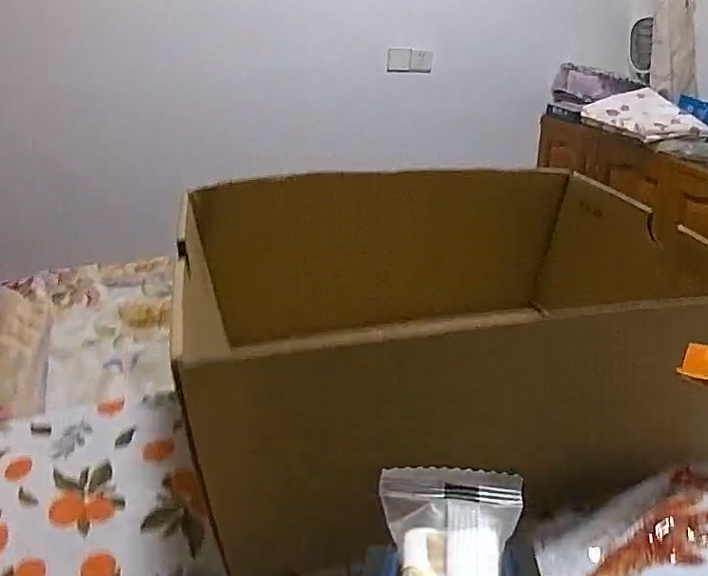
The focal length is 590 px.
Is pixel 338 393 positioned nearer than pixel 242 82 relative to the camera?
Yes

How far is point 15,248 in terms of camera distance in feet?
6.214

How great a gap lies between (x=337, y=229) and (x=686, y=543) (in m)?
0.310

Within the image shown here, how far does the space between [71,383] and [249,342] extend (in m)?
0.596

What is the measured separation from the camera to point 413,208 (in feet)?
1.439

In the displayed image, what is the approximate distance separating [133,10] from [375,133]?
3.288 ft

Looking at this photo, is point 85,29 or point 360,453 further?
point 85,29

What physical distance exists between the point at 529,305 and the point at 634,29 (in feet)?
7.498

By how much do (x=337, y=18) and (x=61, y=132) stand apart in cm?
101.0

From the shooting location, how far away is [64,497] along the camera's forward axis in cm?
29.3

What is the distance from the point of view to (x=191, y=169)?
6.588 feet

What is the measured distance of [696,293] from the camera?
0.323m

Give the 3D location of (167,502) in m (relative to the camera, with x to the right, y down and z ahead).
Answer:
(-0.104, 0.110, 0.291)

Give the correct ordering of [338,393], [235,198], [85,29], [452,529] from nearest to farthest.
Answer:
[452,529] < [338,393] < [235,198] < [85,29]

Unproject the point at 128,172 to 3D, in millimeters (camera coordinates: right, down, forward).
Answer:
(-794, -429, 1937)

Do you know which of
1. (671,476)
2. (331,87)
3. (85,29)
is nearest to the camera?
(671,476)

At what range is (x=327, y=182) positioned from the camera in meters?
0.416

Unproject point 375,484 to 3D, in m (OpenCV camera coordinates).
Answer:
(0.008, 0.080, 0.231)

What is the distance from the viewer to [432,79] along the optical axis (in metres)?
2.109

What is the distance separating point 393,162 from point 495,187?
1.809 metres

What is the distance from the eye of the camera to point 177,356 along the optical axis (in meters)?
0.189

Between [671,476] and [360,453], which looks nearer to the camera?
[360,453]

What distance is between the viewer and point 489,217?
17.98 inches
